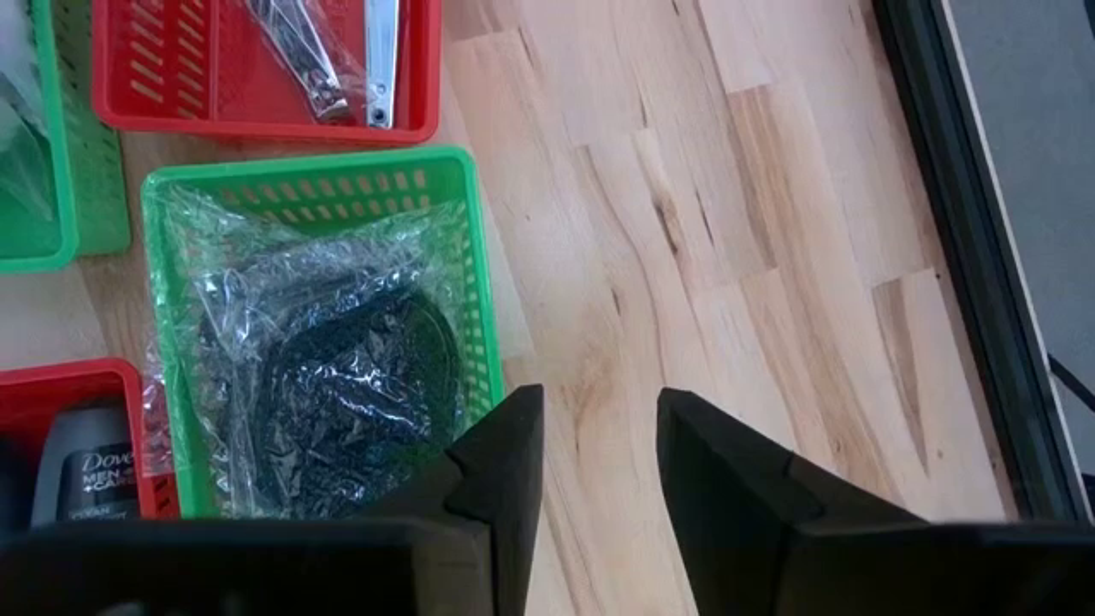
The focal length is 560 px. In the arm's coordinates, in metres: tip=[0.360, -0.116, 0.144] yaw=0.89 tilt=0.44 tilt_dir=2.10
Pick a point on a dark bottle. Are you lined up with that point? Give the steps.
Dark bottle: at (94, 471)
Going straight down, the gripper lands at: (517, 365)
Offset right in the picture ≈ -0.163 m
Offset up in the picture ≈ -0.038 m
Picture right, in the arm's axes = (cos(yaw), sin(yaw)) = (cos(0.89), sin(0.89)) = (0.629, 0.777)
Picture up, in the arm's axes = (-sin(yaw), cos(yaw)) = (-0.777, 0.629)
Move = offset right × picture right + offset up × picture up = -0.163 × (0.629, 0.777) + (-0.038) × (-0.777, 0.629) = (-0.073, -0.151) m
New position = tip + move = (0.360, -0.116) + (-0.073, -0.151) = (0.287, -0.267) m
Length of the move = √((-0.073)² + (-0.151)²) = 0.168 m
Lined up (within 0.02 m)? 0.168 ≥ 0.02, so no
